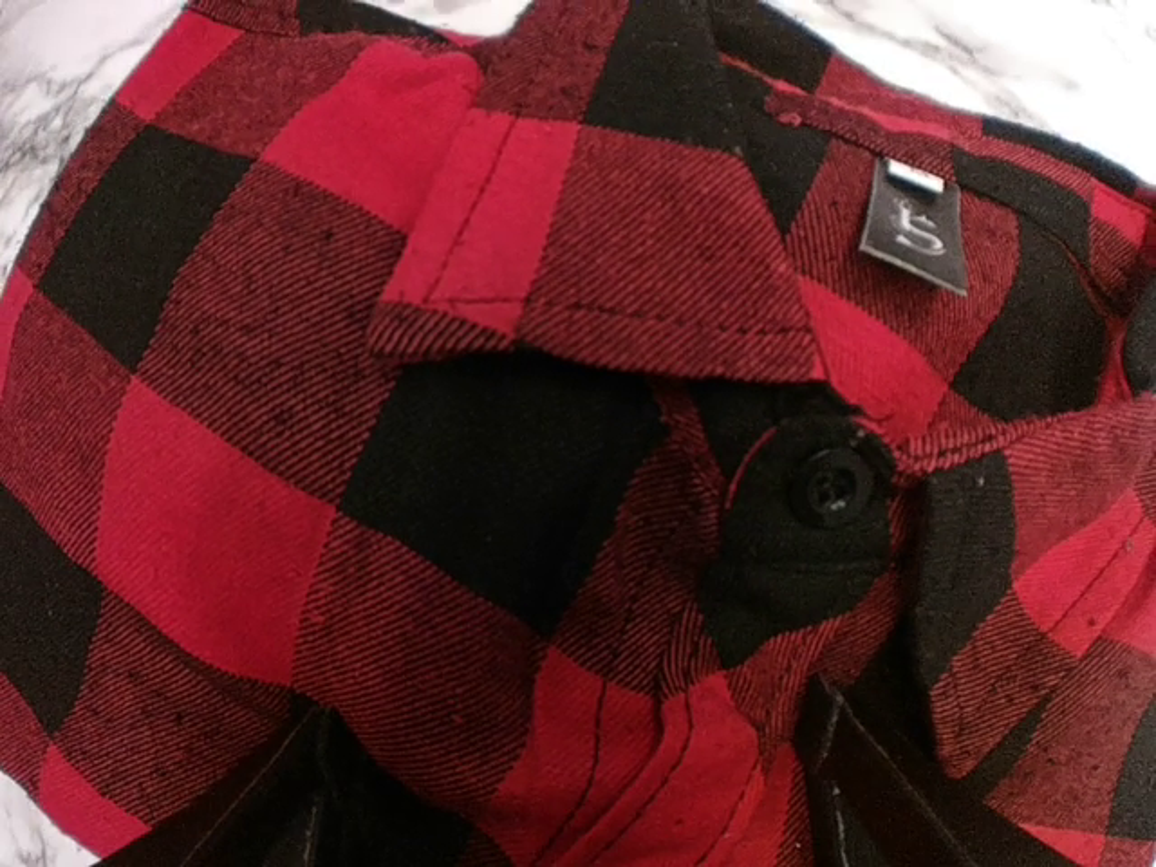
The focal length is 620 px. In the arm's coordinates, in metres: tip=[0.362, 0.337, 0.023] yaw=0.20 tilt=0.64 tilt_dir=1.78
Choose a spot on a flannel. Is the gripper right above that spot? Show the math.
Flannel: pixel (436, 360)
Where the gripper would land: (570, 743)
Gap right in the image ~ -0.018 m
Gap up in the image ~ 0.059 m
Image right, in the arm's axes = (cos(yaw), sin(yaw)) = (cos(0.20), sin(0.20)) = (0.980, 0.199)
Image up, in the arm's axes = (-sin(yaw), cos(yaw)) = (-0.199, 0.980)
Move = gap right * image right + gap up * image up = -0.018 * (0.980, 0.199) + 0.059 * (-0.199, 0.980) = (-0.029, 0.054) m
Target = tip + move = (0.362, 0.337) + (-0.029, 0.054) = (0.333, 0.391) m
Distance to move = sqrt((-0.029)**2 + 0.054**2) = 0.061 m
Lined up (within 0.02 m)? 0.061 >= 0.02, so no
